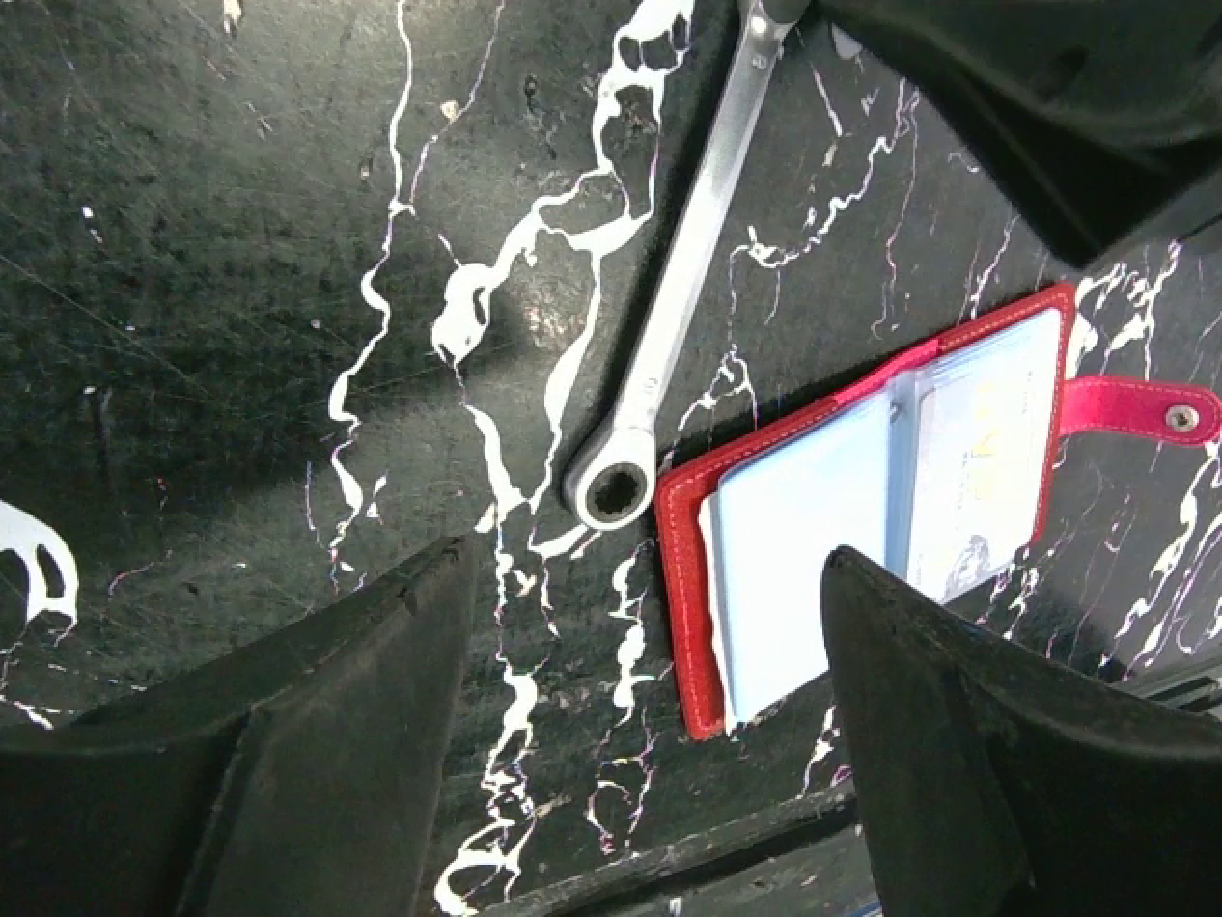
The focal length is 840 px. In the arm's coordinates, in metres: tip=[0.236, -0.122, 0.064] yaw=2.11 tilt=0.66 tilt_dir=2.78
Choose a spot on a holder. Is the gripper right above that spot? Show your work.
Holder: pixel (875, 510)
Where the gripper would land: (524, 446)
Offset right in the picture ~ 0.106 m
Offset up in the picture ~ -0.045 m
Picture right, in the arm's axes = (cos(yaw), sin(yaw)) = (cos(2.11), sin(2.11)) = (-0.513, 0.858)
Picture up, in the arm's axes = (-sin(yaw), cos(yaw)) = (-0.858, -0.513)
Move = offset right * picture right + offset up * picture up = 0.106 * (-0.513, 0.858) + (-0.045) * (-0.858, -0.513) = (-0.016, 0.114) m
New position = tip + move = (0.236, -0.122) + (-0.016, 0.114) = (0.220, -0.008) m
Length of the move = sqrt((-0.016)**2 + 0.114**2) = 0.115 m
Lined up (within 0.02 m)? 0.115 >= 0.02, so no
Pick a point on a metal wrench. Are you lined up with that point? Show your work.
Metal wrench: pixel (676, 319)
Where the gripper would land: (524, 446)
Offset right in the picture ~ 0.038 m
Offset up in the picture ~ 0.024 m
Picture right, in the arm's axes = (cos(yaw), sin(yaw)) = (cos(2.11), sin(2.11)) = (-0.513, 0.858)
Picture up, in the arm's axes = (-sin(yaw), cos(yaw)) = (-0.858, -0.513)
Move = offset right * picture right + offset up * picture up = 0.038 * (-0.513, 0.858) + 0.024 * (-0.858, -0.513) = (-0.040, 0.020) m
New position = tip + move = (0.236, -0.122) + (-0.040, 0.020) = (0.196, -0.102) m
Length of the move = sqrt((-0.040)**2 + 0.020**2) = 0.045 m
Lined up (within 0.02 m)? 0.045 >= 0.02, so no
